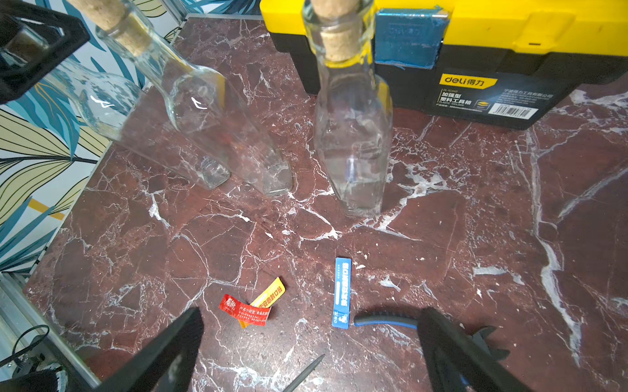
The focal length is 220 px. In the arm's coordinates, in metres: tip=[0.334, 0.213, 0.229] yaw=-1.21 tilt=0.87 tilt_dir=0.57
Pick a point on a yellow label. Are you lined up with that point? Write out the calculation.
Yellow label: pixel (461, 80)
Spot straight below the gripper: (348, 298)
Gap right in the image ≈ 0.150 m
Gap up in the image ≈ 0.223 m
Image right, in the arm's axes = (cos(yaw), sin(yaw)) = (cos(-1.21), sin(-1.21)) = (0.353, -0.936)
Image up, in the arm's axes = (-sin(yaw), cos(yaw)) = (0.936, 0.353)
Move = gap right × image right + gap up × image up = 0.150 × (0.353, -0.936) + 0.223 × (0.936, 0.353) = (0.262, -0.062) m
New position = tip + move = (0.334, 0.213) + (0.262, -0.062) = (0.596, 0.151) m
Distance to move = √(0.262² + (-0.062)²) = 0.269 m
Lined up (within 0.02 m)? 0.269 ≥ 0.02, so no
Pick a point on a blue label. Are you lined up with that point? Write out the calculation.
Blue label: pixel (343, 263)
Spot straight below the gripper: (348, 298)
Gap right in the image ≈ -0.004 m
Gap up in the image ≈ 0.041 m
Image right, in the arm's axes = (cos(yaw), sin(yaw)) = (cos(-1.21), sin(-1.21)) = (0.353, -0.936)
Image up, in the arm's axes = (-sin(yaw), cos(yaw)) = (0.936, 0.353)
Move = gap right × image right + gap up × image up = -0.004 × (0.353, -0.936) + 0.041 × (0.936, 0.353) = (0.037, 0.018) m
New position = tip + move = (0.334, 0.213) + (0.037, 0.018) = (0.371, 0.231) m
Distance to move = √(0.037² + 0.018²) = 0.041 m
Lined up (within 0.02 m)? 0.041 ≥ 0.02, so no
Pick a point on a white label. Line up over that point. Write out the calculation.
White label: pixel (511, 110)
Spot straight below the gripper: (348, 298)
Gap right in the image ≈ 0.213 m
Gap up in the image ≈ 0.201 m
Image right, in the arm's axes = (cos(yaw), sin(yaw)) = (cos(-1.21), sin(-1.21)) = (0.353, -0.936)
Image up, in the arm's axes = (-sin(yaw), cos(yaw)) = (0.936, 0.353)
Move = gap right × image right + gap up × image up = 0.213 × (0.353, -0.936) + 0.201 × (0.936, 0.353) = (0.263, -0.128) m
New position = tip + move = (0.334, 0.213) + (0.263, -0.128) = (0.597, 0.085) m
Distance to move = √(0.263² + (-0.128)²) = 0.292 m
Lined up before the move (within 0.02 m)? 0.292 ≥ 0.02, so no
